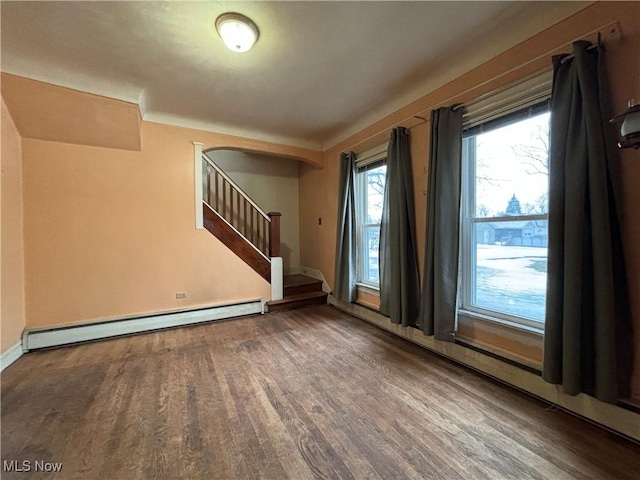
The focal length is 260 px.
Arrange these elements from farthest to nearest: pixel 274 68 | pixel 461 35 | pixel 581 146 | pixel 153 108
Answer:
pixel 153 108 → pixel 274 68 → pixel 461 35 → pixel 581 146

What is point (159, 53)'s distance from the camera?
7.09 ft

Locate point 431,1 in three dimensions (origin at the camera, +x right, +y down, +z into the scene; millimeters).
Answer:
(718, -1536, 1689)

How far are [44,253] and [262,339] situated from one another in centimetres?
248

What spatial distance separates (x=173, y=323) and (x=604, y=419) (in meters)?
3.97

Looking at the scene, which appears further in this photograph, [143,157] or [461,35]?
[143,157]

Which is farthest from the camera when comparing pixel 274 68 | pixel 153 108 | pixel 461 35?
pixel 153 108

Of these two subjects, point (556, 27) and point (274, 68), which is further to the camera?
point (274, 68)

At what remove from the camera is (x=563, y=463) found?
133cm

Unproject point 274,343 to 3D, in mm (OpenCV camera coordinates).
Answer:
(-489, 1112, 2818)

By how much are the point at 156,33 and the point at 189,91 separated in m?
0.84

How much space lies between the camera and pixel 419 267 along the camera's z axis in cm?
275

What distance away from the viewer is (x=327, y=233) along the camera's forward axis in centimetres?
440

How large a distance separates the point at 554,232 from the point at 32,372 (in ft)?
13.7

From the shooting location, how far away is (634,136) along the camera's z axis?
118 cm

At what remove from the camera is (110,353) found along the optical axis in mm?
2621

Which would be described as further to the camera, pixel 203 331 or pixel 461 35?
pixel 203 331

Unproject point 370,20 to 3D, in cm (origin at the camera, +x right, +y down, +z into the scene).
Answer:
(35, -154, 184)

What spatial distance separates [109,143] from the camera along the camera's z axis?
301 cm

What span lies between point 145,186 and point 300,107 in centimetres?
213

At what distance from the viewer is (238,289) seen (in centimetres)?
376

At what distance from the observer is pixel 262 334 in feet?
10.1

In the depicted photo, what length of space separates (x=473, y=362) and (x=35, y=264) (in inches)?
173
